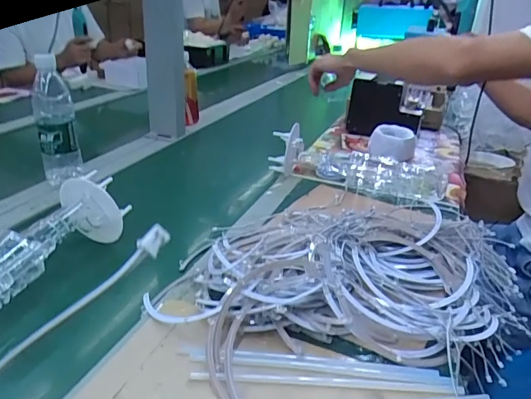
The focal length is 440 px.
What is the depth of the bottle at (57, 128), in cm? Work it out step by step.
Opposite edges: (37, 54), (59, 186)
Actual size ≈ 24.0 cm
Apparent size = √((59 - 37)² + (186 - 54)²) = 134 px
Depth = focal length × actual size / apparent size = 440 × 24.0 / 134 = 78.8 cm
